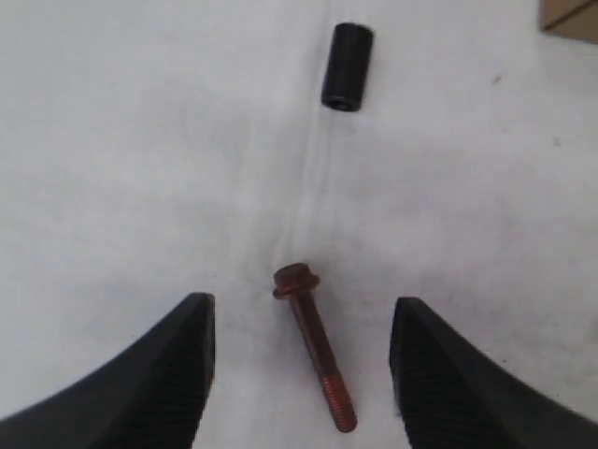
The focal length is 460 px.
The distance between the lens and the surface at (x=142, y=78) is 8 inches.
Seen from the camera, the surface at (x=384, y=24) lies at a depth of 8 inches.
In the real scene, the surface at (x=377, y=287) and the surface at (x=3, y=41) are separated by 7 inches, point to point.
Taking depth into account, the surface at (x=142, y=78) and the surface at (x=274, y=44) are 2 inches apart.
The scene depth at the surface at (x=519, y=245) is 9 inches.
The surface at (x=3, y=41) sits 7 inches from the camera.
